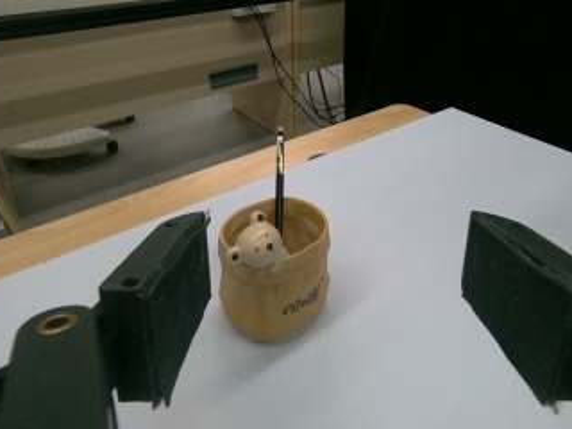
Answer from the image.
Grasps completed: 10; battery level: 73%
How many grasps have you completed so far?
10 grasps
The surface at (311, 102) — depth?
Roughly 1.856 metres from the viewpoint.
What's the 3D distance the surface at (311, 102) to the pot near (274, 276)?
Looks like 1.714 metres.
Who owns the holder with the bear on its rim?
I can't tell from the photo who owns it.
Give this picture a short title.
Bear Holder Between Gripper Jaws
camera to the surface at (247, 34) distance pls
Looks like 1.481 metres.
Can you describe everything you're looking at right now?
A tan holder with a little bear on its rim stands on a white surface, with a thin dark stick-like item poking up out of it. My dark gripper jaws are visible on the left and right. Behind the table are a pale desk panel, some hanging cables and a grey floor.
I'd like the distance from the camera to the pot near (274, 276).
I'd say 0.246 metres.
